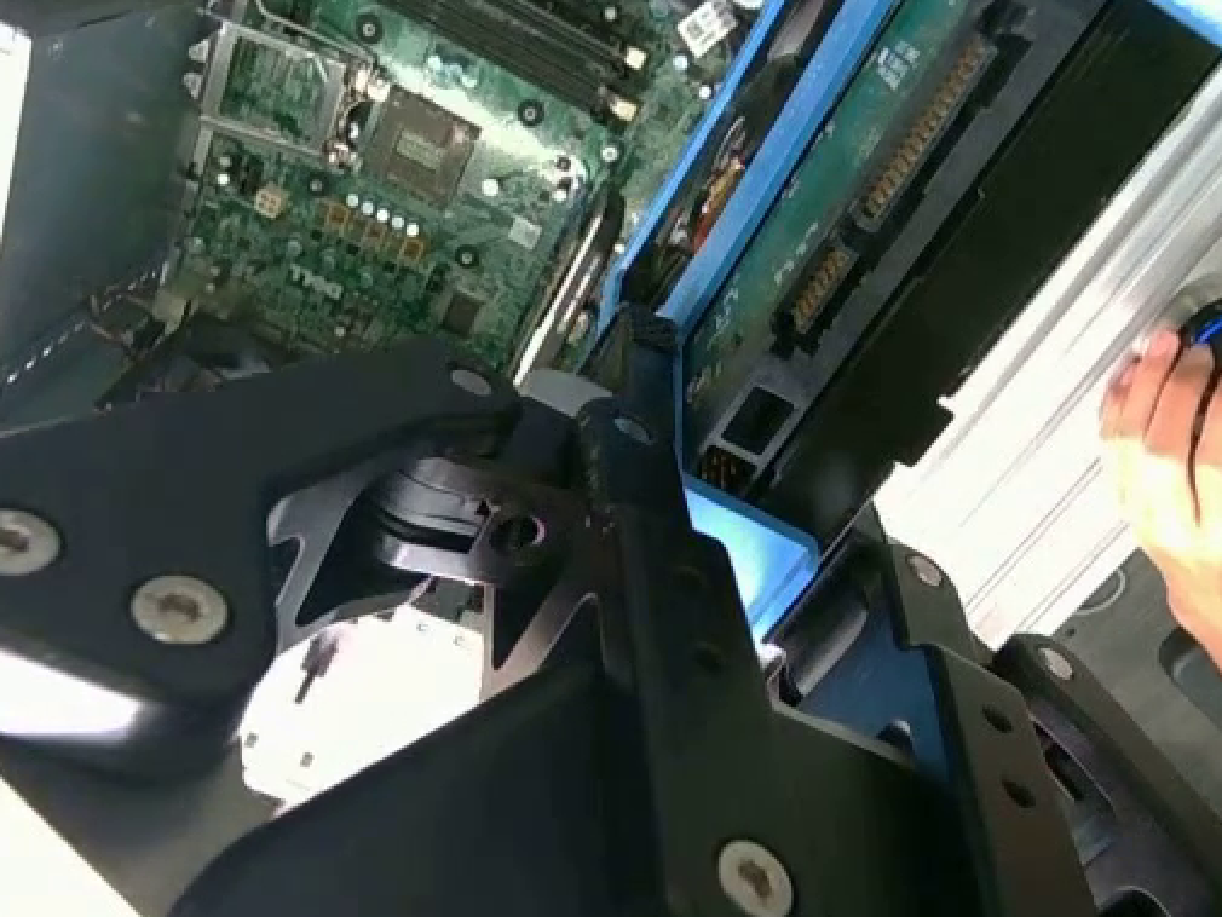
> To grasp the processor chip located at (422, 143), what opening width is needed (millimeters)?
roughly 41 mm
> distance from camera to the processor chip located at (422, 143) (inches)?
roughly 16.8 in
